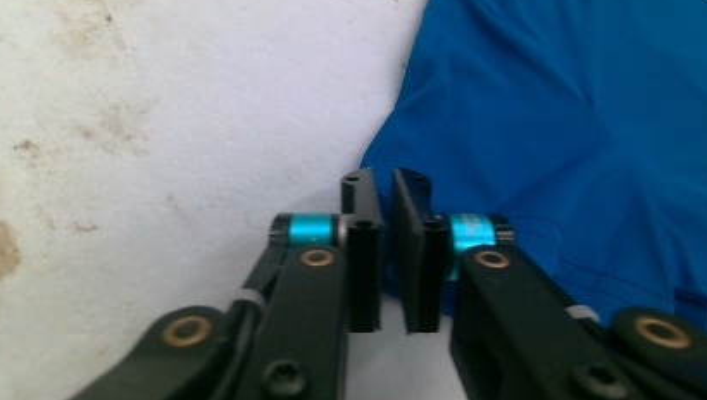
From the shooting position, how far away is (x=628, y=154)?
153 mm

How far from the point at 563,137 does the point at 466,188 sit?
58mm

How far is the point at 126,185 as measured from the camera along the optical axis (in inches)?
4.13

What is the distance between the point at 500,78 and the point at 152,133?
134 mm

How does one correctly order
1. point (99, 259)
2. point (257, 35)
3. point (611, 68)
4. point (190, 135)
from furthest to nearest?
point (611, 68) → point (257, 35) → point (190, 135) → point (99, 259)

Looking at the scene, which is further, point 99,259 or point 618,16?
point 618,16

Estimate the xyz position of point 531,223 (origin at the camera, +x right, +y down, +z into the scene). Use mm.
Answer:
(55, 7, 117)

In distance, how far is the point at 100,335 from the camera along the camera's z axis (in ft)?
0.293

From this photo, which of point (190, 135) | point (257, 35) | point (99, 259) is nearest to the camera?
point (99, 259)

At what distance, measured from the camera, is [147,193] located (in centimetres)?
10.5

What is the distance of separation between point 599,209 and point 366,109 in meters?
0.091

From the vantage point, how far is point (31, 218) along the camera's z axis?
9.6 centimetres

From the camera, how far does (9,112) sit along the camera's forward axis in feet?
0.345

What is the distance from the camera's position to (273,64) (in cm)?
13.5

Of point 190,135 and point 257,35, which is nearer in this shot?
point 190,135

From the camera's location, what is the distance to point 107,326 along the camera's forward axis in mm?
90

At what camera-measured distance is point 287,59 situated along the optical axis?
0.450 feet

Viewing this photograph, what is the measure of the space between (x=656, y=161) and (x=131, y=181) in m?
0.202

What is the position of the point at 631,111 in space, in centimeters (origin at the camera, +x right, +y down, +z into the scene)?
(12.8, -4.1, 17.1)

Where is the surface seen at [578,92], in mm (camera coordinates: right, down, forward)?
(98, -47, 162)

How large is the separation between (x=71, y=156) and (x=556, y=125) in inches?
6.63

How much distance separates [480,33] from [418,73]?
42 millimetres

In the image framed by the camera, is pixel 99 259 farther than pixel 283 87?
No
